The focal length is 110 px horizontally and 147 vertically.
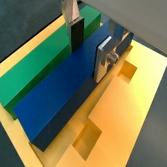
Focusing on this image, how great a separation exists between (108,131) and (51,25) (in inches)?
8.19

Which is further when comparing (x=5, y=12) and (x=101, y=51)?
(x=5, y=12)

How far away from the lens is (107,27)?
17.1 centimetres

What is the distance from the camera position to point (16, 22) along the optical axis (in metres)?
0.283

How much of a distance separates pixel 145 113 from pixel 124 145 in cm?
4.5

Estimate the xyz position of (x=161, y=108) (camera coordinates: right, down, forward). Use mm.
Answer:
(143, 35, 204)

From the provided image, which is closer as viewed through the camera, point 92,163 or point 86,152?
point 92,163

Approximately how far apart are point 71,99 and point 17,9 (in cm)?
28.5

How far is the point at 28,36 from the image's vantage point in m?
0.300

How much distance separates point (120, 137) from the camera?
131 mm

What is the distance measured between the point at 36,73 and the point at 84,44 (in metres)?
0.072

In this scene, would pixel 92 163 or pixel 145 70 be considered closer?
pixel 92 163

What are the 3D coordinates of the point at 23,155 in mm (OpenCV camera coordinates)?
(-71, 64, 124)

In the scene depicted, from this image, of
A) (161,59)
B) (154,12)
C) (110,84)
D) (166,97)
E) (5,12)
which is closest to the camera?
(154,12)

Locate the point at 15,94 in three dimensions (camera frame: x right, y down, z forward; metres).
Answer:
(-0.084, 0.010, 0.130)

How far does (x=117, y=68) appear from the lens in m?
0.193

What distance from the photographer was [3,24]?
10.48 inches

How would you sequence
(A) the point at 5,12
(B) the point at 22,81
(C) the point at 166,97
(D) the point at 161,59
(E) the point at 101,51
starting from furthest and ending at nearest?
(A) the point at 5,12, (C) the point at 166,97, (D) the point at 161,59, (B) the point at 22,81, (E) the point at 101,51

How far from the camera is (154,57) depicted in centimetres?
19.0

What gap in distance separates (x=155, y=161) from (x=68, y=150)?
0.444 feet

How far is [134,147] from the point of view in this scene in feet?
0.573

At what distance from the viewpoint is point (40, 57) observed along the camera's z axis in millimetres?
158

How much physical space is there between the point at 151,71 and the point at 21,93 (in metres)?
0.195
